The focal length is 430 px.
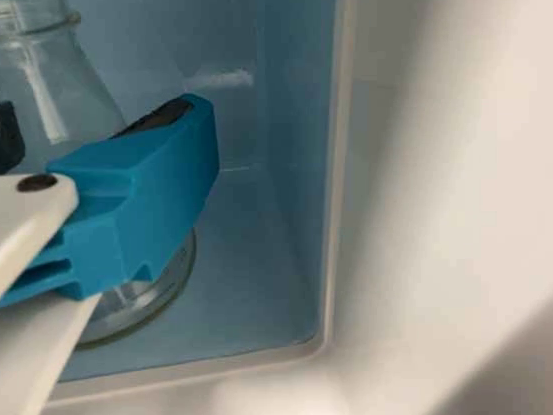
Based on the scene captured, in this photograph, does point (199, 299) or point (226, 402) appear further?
point (199, 299)

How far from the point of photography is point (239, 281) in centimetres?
18.4

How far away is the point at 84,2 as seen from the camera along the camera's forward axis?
0.661ft

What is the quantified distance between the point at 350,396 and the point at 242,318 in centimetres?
5.2

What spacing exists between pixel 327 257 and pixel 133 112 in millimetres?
147

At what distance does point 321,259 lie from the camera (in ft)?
0.474

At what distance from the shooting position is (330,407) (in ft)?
0.467

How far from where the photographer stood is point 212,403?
146 millimetres

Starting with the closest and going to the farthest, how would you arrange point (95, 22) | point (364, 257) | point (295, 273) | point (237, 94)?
point (364, 257), point (295, 273), point (95, 22), point (237, 94)

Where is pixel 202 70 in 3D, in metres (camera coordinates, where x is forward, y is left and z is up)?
(0.226, 0.038, 0.071)

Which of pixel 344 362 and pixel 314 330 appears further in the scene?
pixel 314 330

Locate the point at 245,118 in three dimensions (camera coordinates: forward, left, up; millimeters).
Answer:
(240, 17, 49)

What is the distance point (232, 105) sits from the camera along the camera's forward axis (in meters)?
0.237

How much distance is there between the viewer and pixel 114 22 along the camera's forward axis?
0.208m

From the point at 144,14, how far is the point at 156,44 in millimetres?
14

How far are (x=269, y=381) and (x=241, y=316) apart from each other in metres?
0.028

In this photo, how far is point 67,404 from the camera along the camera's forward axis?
0.146 metres

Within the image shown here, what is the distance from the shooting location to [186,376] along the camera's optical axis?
0.153 m

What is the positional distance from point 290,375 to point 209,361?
0.029m

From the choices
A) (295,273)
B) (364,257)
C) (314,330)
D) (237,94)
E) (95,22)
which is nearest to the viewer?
(364,257)

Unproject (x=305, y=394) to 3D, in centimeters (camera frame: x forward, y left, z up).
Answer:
(14.8, -1.0, -6.2)

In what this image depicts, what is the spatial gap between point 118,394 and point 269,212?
0.102 m

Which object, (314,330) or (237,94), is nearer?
(314,330)
